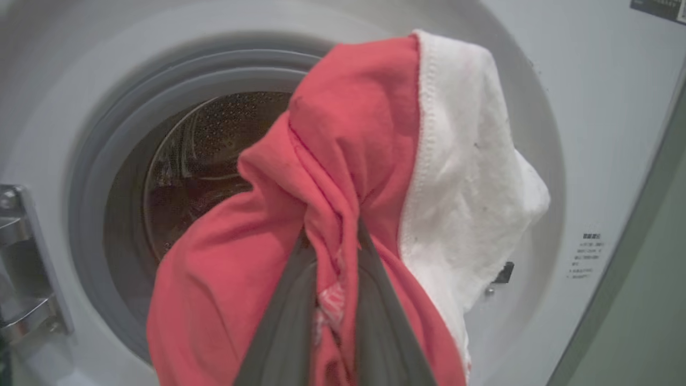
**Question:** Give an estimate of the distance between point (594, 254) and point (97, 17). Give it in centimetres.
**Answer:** 42.3 centimetres

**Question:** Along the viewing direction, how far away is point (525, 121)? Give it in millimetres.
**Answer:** 196 millimetres

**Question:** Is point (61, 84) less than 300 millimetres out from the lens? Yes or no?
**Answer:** Yes

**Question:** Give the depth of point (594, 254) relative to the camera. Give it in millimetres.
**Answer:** 231 millimetres

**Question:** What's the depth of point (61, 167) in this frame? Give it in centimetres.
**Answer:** 18.4 centimetres

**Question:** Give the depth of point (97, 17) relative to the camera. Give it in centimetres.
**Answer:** 15.1 centimetres

